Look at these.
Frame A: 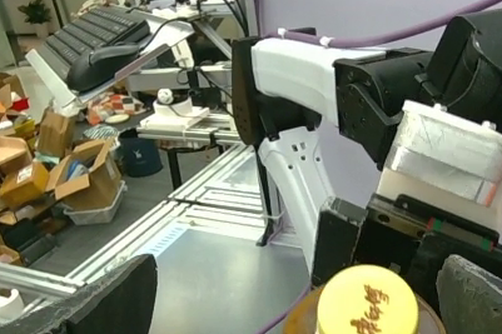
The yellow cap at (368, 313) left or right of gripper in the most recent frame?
right
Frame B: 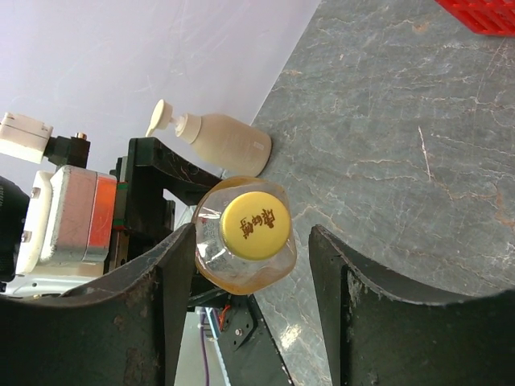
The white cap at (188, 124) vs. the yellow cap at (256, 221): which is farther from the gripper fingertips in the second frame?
the white cap
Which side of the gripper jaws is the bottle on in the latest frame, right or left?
left
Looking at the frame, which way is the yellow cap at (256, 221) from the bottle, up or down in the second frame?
down
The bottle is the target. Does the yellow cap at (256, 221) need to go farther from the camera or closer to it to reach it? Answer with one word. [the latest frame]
farther
